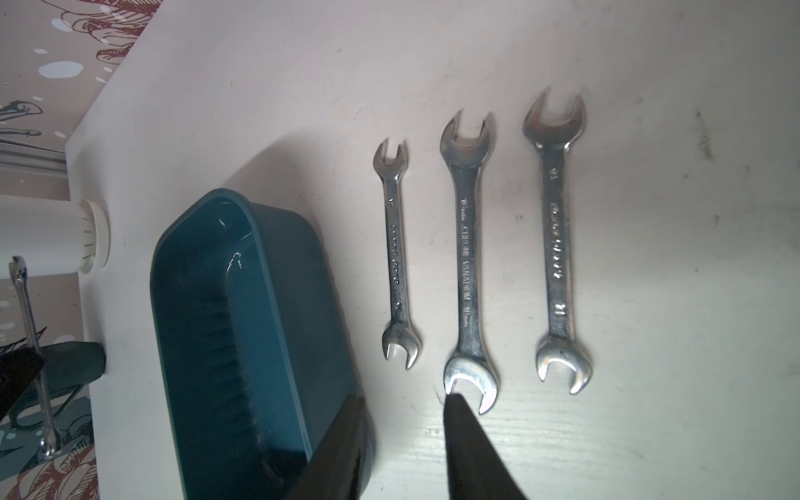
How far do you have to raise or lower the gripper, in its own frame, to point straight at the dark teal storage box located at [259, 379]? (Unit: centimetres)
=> 13.5 cm down
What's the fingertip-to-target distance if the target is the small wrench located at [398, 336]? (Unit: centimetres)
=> Approx. 10.6 cm
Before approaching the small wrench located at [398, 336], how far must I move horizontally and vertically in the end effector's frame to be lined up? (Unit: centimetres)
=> 0.2 cm left, 5.4 cm down
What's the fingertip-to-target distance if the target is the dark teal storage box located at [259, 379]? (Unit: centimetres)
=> Approx. 22.7 cm
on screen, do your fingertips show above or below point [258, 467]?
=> Above
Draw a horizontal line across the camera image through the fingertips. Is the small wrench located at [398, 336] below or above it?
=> Above
